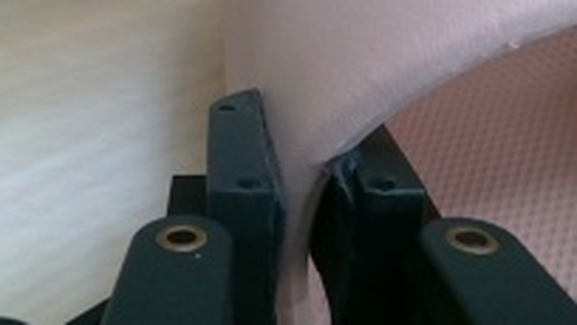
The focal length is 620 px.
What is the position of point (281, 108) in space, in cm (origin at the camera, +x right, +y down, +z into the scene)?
(-0.1, -0.9, 10.3)

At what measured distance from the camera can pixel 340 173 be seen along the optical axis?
9.0 centimetres

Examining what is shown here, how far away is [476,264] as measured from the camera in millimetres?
72

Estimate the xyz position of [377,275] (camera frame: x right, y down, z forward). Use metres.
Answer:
(0.012, 0.015, 0.085)

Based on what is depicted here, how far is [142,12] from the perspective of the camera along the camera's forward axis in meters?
0.202

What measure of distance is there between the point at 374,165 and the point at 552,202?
122mm

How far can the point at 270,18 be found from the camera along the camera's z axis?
116mm

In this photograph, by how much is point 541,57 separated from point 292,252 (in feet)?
0.467

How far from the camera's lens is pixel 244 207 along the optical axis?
3.17 inches

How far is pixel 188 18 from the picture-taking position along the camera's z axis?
206mm

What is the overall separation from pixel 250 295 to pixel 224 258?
14 millimetres

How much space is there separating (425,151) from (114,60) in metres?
0.103

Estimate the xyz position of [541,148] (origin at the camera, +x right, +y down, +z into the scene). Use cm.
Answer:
(7.8, -0.5, 19.8)

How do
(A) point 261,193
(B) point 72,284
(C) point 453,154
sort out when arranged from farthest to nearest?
1. (C) point 453,154
2. (B) point 72,284
3. (A) point 261,193

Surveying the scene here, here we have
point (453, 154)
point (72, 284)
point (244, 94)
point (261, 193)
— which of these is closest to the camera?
point (261, 193)

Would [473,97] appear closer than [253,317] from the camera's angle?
No

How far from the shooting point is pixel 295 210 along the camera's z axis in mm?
96

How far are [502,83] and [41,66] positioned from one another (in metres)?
0.147

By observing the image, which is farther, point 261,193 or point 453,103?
point 453,103

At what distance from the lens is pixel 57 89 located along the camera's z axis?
185mm

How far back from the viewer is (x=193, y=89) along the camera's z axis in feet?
0.654
